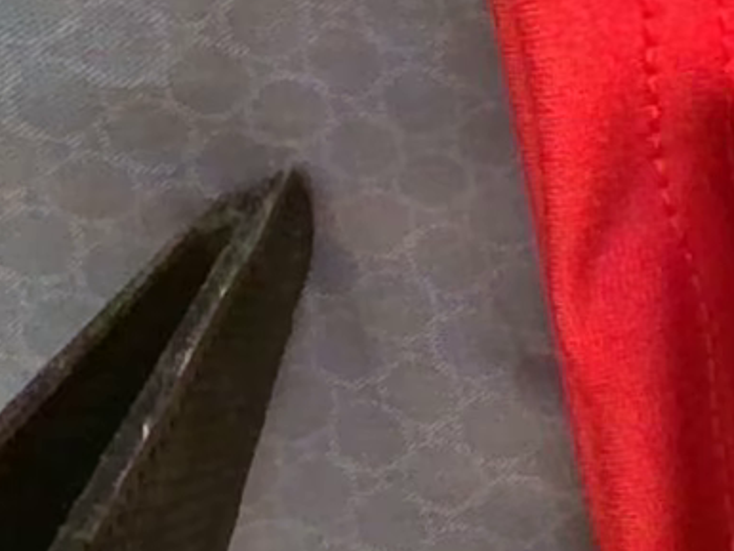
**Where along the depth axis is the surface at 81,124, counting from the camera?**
The distance between the lens and the surface at 81,124 is 116 millimetres.

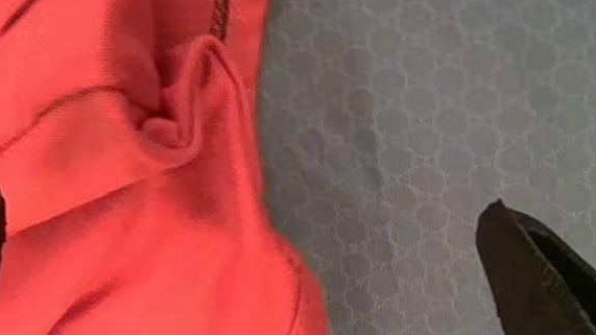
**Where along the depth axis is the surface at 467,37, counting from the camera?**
The distance between the lens and the surface at 467,37 is 155 millimetres.

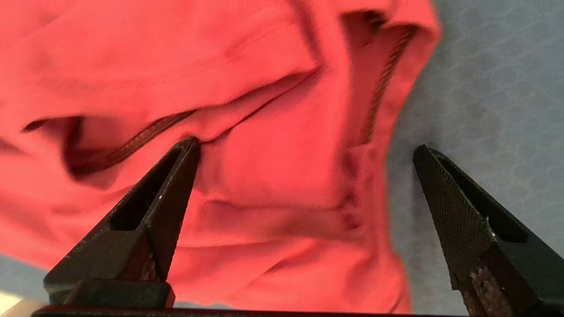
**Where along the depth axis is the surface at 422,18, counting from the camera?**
The distance between the lens and the surface at 422,18 is 87 millimetres.

